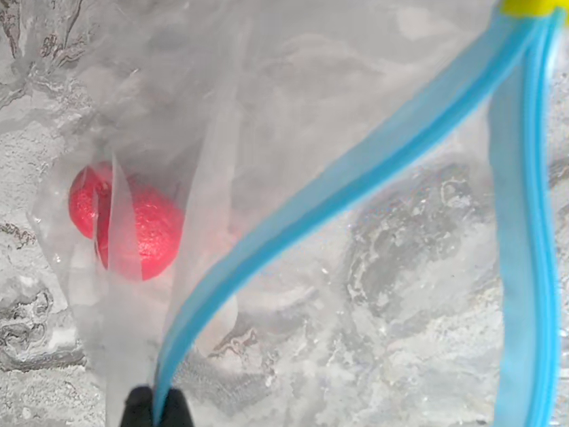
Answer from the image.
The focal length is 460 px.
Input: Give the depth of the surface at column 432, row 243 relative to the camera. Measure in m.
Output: about 0.32 m
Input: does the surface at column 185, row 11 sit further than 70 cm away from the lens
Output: no
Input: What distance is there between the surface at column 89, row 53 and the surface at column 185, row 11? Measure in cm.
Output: about 10 cm
